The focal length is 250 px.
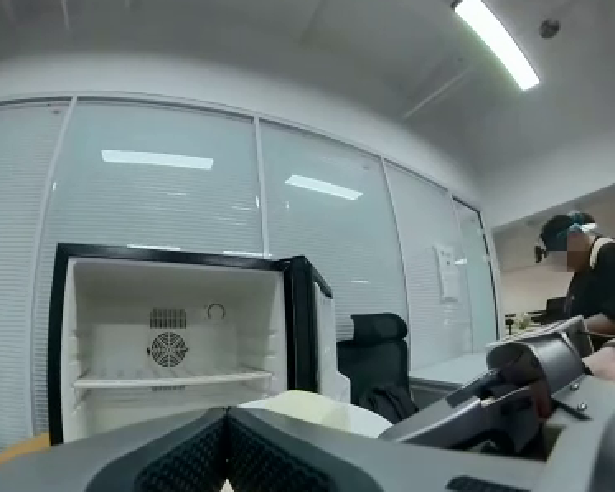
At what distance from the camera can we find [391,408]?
104.2 cm

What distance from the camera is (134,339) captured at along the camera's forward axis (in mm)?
418

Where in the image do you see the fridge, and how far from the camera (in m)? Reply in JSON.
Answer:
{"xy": [178, 350], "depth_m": 0.465}

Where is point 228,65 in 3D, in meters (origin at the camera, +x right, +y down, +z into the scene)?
(-0.467, -1.306, 1.565)

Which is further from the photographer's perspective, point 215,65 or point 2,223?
point 215,65

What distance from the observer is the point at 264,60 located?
5.866ft

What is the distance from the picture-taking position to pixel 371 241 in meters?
1.680

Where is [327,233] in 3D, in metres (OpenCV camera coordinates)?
(0.113, -0.071, 1.476)

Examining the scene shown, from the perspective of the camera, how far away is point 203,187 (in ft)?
3.736

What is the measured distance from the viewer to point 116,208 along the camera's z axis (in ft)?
2.845

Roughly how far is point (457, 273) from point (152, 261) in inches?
101.70

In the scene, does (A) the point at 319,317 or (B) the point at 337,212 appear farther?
(B) the point at 337,212

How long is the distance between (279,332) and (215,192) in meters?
0.935

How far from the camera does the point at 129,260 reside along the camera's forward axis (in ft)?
0.994

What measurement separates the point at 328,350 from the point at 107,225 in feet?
3.217

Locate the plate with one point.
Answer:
(319, 406)

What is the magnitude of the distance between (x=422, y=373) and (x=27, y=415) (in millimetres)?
2066

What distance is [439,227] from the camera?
231.8cm

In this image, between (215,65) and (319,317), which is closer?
(319,317)
